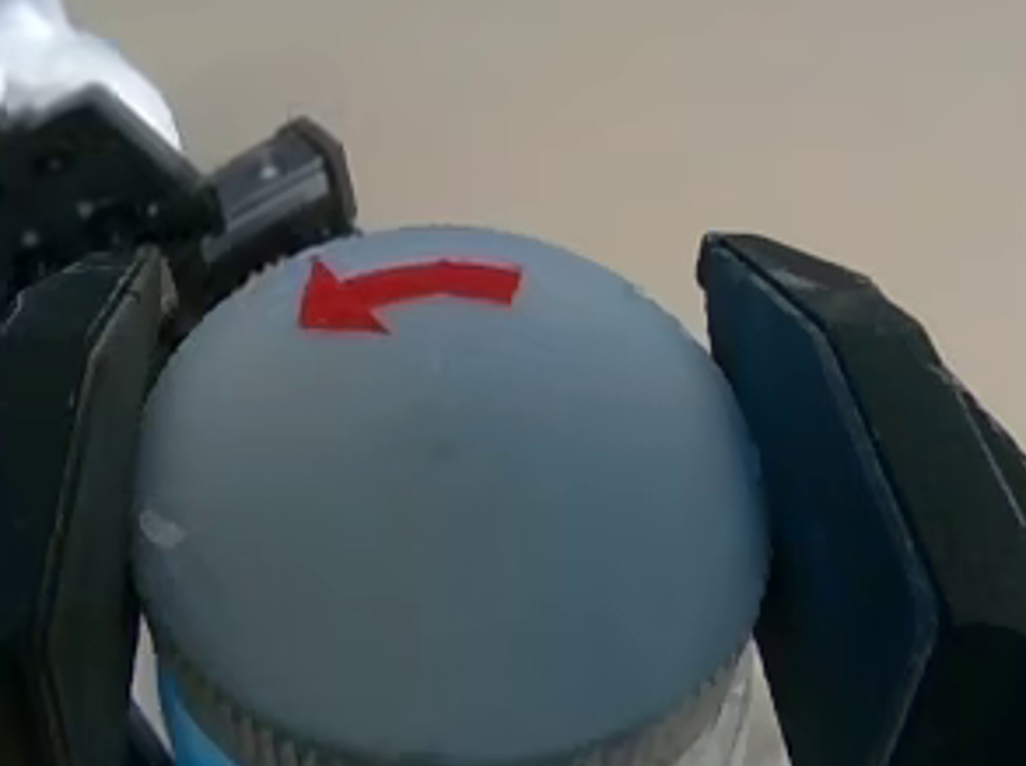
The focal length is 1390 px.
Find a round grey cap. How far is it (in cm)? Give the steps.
Position in the image: (446, 484)
Endpoints: (134, 537), (764, 529)
Span in the image = sqrt((764 - 134)**2 + (537 - 529)**2) = 630 px
Actual span ~ 4.7 cm
Distance = focal length * actual span / span in the image = 1390 * 4.7 / 630 = 10.4 cm
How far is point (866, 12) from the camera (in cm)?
53.6
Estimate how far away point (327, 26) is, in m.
0.582
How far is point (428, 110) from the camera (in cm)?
52.6
